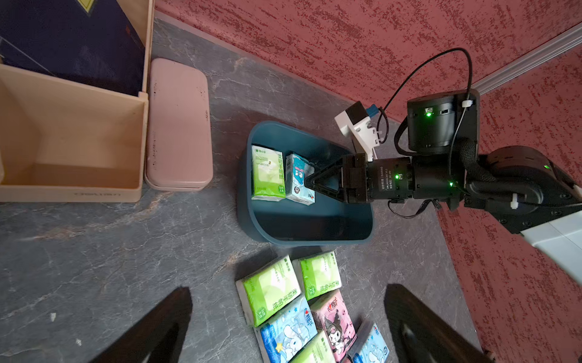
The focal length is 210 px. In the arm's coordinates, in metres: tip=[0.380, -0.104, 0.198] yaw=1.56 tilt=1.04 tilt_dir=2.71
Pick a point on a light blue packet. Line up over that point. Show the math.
Light blue packet: pixel (296, 170)
Spot straight below the gripper: (196, 288)
Gap right in the image: about 0.118 m
Gap up in the image: about 0.161 m
Image right, in the arm's axes = (cos(yaw), sin(yaw)) = (cos(1.56), sin(1.56)) = (0.011, 1.000)
Image up, in the arm's axes = (-sin(yaw), cos(yaw)) = (-1.000, 0.011)
Move = gap right * image right + gap up * image up = 0.118 * (0.011, 1.000) + 0.161 * (-1.000, 0.011) = (-0.160, 0.120) m
New position = tip + move = (0.380, -0.104) + (-0.160, 0.120) = (0.220, 0.016) m
Length of the move = sqrt((-0.160)^2 + 0.120^2) = 0.200 m
Lined up before moving (within 0.02 m)? 0.200 >= 0.02, so no
